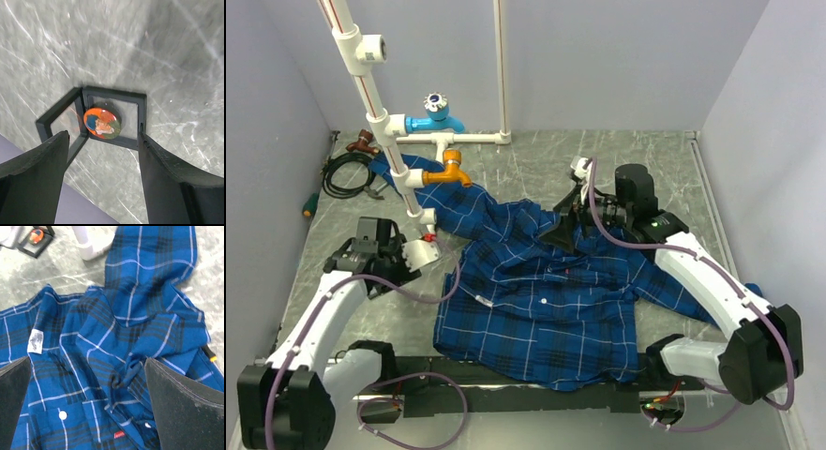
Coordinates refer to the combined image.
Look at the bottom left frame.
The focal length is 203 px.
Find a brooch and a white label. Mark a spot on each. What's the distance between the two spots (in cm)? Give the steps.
Brooch: at (36, 235), depth ≈ 50.0 cm
White label: at (35, 341), depth ≈ 38.0 cm
Gap across the image ≈ 26.3 cm
Depth gap = 50.0 − 38.0 = 12.0 cm
Straight-line distance = √(gap across the image² + depth gap²) = √(26.3² + 12.0²) = 28.9 cm
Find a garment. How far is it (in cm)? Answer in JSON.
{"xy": [136, 319], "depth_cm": 35.5}
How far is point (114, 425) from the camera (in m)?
0.310
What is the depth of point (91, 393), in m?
0.319
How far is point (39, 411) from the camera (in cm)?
33.4
